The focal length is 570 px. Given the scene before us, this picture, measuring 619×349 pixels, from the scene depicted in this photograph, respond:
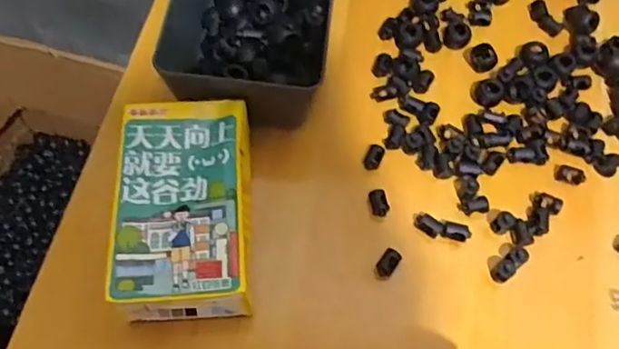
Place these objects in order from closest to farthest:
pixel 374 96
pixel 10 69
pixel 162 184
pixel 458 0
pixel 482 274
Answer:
pixel 162 184
pixel 482 274
pixel 374 96
pixel 458 0
pixel 10 69

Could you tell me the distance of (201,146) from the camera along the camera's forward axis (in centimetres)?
29.0

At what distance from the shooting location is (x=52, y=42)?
89.4 centimetres

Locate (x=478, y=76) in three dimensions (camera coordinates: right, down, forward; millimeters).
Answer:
(109, -63, 367)

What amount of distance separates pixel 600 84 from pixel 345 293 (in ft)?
0.70

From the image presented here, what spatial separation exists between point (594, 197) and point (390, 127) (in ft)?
0.41

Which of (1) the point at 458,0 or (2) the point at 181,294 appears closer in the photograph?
(2) the point at 181,294

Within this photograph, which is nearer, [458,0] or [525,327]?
[525,327]

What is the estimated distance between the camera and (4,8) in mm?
905

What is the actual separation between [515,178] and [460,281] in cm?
7.3

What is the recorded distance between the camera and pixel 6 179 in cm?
82.6

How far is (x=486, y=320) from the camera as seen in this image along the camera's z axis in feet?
0.98

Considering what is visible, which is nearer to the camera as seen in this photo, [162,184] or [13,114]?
[162,184]

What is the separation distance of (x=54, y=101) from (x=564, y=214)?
70.4 cm

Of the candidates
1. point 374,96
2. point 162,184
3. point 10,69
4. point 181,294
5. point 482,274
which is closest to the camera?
point 181,294

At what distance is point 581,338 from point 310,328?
0.458ft

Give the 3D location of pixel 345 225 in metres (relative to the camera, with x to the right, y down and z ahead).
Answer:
(0.020, 0.029, 0.316)

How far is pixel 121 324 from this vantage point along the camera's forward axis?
0.29 m

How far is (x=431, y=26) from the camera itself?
376mm

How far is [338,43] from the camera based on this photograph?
373 millimetres

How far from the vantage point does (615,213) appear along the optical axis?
0.32 metres

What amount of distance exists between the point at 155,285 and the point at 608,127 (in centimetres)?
27.7

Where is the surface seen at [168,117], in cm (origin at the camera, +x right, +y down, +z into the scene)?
(-7.4, -3.0, 29.8)
